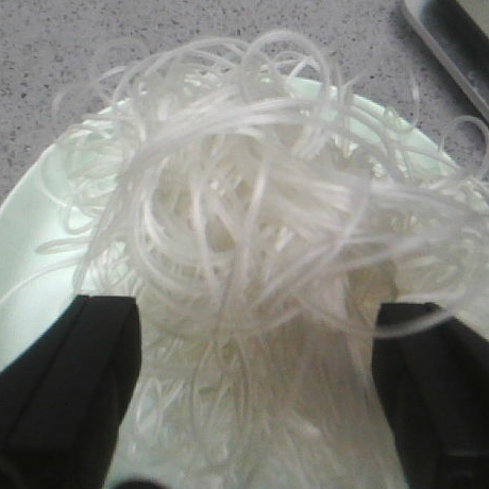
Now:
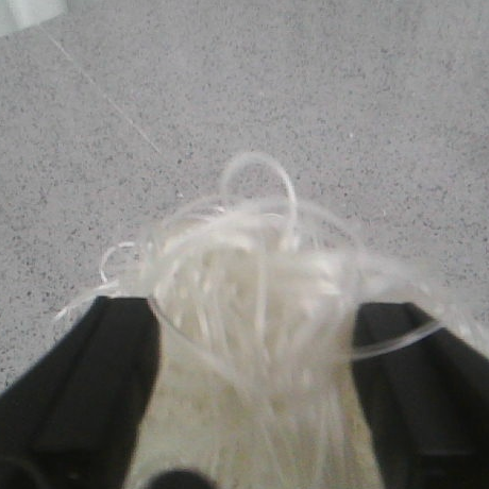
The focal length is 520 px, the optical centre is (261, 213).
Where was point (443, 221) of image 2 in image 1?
out of view
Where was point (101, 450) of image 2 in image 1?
on the gripper
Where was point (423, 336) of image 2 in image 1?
on the gripper
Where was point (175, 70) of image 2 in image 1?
out of view
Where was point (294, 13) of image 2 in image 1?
out of view
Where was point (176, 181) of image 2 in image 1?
out of view
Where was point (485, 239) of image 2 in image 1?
out of view
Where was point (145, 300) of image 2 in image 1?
on the gripper
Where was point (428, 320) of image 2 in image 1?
on the gripper
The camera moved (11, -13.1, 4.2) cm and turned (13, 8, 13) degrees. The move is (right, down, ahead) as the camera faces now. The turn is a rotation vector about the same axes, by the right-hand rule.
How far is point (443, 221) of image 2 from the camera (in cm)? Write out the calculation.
In image 1: out of view, so can't triangulate
Depth by eye: about 30.4 cm
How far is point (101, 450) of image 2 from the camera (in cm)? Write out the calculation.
In image 1: it moves with the camera, so can't triangulate
Depth by eye: about 7.4 cm
